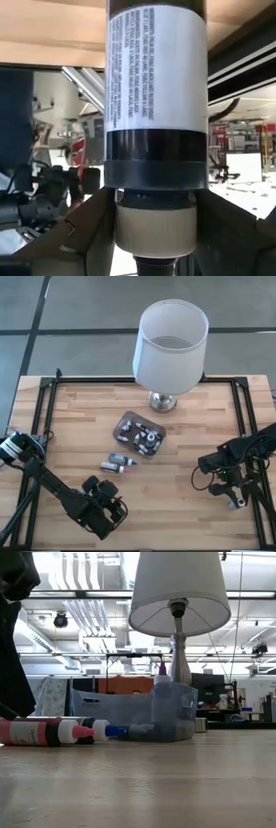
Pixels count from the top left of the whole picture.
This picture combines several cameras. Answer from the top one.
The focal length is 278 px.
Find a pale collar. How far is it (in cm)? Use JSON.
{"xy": [156, 229], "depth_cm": 8.5}
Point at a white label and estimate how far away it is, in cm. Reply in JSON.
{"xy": [156, 76], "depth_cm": 8.4}
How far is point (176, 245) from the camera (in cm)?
8.6
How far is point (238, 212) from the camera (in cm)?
8.1
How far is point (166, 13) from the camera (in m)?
0.083
